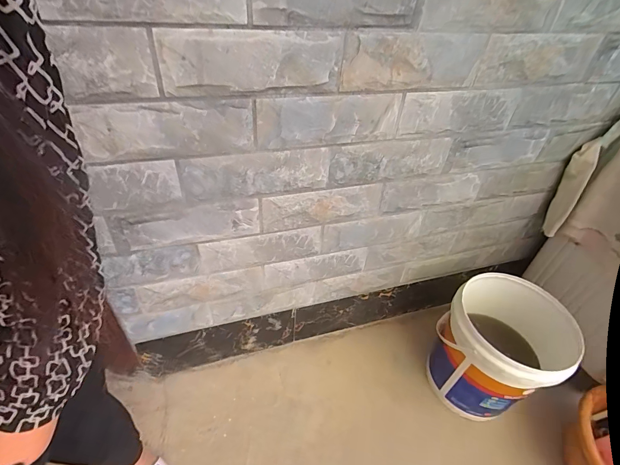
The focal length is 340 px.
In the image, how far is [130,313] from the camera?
869mm

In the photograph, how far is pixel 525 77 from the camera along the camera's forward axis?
83.2 cm

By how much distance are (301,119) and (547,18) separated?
0.619m

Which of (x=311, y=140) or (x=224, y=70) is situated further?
(x=311, y=140)

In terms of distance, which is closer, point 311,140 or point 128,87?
point 128,87

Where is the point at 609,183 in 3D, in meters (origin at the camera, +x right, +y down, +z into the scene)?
(0.960, -0.157, 1.080)

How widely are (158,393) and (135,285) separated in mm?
432

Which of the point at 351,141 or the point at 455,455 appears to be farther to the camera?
the point at 455,455

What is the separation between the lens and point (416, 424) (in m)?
1.102

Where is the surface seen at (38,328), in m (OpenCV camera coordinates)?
(-0.208, 0.074, 0.258)

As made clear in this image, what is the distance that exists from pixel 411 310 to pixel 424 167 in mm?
712

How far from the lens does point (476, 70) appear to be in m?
0.764

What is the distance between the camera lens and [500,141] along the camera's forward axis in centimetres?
93.9

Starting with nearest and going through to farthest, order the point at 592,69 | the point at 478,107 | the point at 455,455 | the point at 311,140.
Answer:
the point at 311,140
the point at 478,107
the point at 592,69
the point at 455,455

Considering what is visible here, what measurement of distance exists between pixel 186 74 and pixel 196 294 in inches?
21.59

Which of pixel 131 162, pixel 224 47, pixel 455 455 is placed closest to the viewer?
pixel 224 47

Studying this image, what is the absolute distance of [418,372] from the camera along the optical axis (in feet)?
4.090

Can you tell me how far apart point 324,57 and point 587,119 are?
0.914 meters

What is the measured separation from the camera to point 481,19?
697mm

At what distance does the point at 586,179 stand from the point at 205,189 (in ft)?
3.957

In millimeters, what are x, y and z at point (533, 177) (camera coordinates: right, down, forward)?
(724, -177, 1093)

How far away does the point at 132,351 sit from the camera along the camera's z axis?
966mm

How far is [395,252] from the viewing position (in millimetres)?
1079
